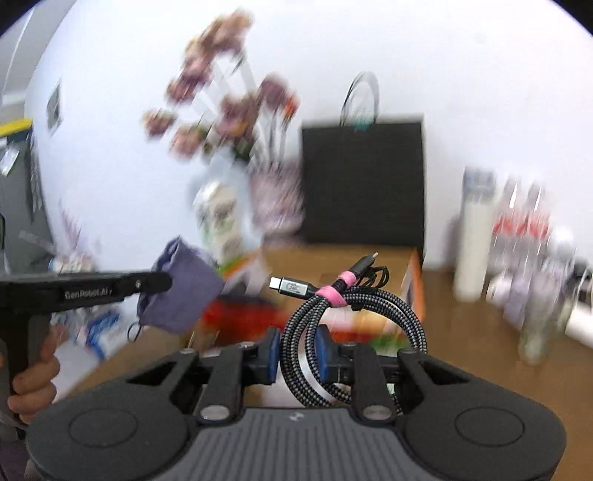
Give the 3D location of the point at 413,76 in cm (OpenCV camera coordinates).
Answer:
(23.9, -39.3, 43.8)

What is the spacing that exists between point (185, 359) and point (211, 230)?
516 millimetres

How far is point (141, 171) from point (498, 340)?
1161 millimetres

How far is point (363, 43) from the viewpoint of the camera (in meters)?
0.442

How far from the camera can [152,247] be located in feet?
3.389

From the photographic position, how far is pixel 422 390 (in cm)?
6.2

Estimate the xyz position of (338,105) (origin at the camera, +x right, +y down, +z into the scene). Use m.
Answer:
(0.088, -0.354, 0.532)

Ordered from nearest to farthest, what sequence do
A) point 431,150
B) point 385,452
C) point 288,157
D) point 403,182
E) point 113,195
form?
1. point 385,452
2. point 403,182
3. point 431,150
4. point 288,157
5. point 113,195

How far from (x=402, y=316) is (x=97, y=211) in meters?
1.508

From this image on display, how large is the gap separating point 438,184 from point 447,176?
0.028m

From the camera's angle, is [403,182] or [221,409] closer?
[221,409]

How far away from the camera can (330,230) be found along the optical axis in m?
0.557

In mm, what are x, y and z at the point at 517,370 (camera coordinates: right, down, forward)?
(295, 142, 262)

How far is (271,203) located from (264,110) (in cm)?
19.9

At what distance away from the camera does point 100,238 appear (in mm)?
1211

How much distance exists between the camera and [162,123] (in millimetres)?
516

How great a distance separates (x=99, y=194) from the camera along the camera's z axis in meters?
1.071

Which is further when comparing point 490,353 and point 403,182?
point 403,182

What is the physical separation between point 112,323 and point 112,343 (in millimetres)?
144

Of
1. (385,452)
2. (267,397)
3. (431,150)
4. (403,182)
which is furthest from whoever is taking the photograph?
(431,150)

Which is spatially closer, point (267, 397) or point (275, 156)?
point (267, 397)

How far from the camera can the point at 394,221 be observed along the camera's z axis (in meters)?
0.491

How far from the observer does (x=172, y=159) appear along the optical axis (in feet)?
2.615
